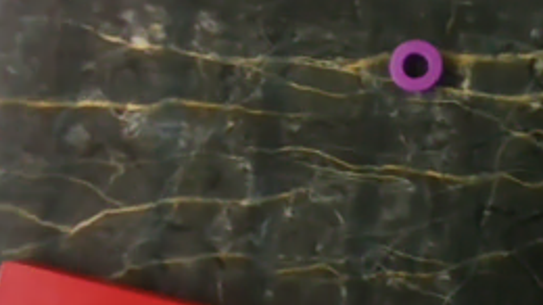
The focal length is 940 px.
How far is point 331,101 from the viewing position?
359mm

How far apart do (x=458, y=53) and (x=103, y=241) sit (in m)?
0.152

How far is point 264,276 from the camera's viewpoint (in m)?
0.361

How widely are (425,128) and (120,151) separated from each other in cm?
11.6

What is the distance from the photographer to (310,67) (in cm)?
36.1

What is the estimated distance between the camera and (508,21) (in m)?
0.349

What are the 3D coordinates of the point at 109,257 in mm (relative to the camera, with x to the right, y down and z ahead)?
(-60, 40, 370)

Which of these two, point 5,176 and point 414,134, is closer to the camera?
point 414,134

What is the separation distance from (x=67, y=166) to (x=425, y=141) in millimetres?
136

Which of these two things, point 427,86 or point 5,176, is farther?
point 5,176

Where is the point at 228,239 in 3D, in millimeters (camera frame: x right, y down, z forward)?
(-16, 33, 364)

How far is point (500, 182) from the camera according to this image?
0.348 meters

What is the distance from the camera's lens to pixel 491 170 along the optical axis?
0.348 m

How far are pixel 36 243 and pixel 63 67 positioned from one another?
6.7 centimetres

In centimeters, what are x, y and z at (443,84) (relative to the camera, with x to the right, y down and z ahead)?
(6.5, -2.6, 35.3)

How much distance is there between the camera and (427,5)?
0.355m

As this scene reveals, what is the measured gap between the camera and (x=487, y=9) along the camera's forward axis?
35.1 cm

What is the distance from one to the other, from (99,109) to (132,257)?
0.058 m

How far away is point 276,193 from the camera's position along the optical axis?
1.186 feet

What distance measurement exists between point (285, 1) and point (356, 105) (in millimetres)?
49
